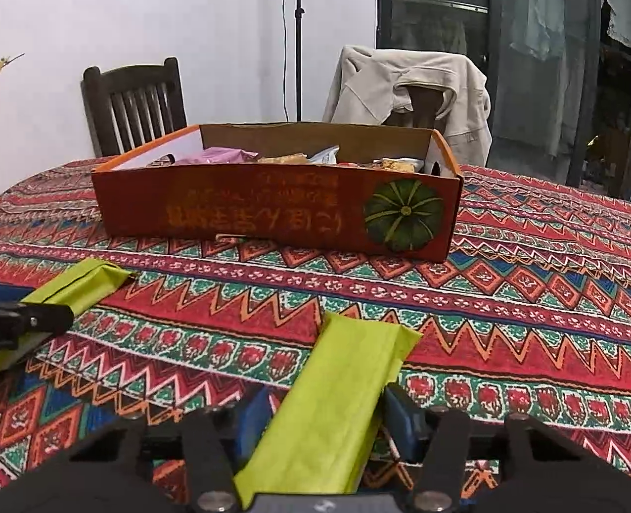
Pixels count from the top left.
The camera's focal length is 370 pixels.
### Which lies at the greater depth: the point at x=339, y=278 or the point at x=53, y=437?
point at x=339, y=278

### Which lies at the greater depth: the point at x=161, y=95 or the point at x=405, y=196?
point at x=161, y=95

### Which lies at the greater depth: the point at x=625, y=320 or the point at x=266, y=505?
point at x=625, y=320

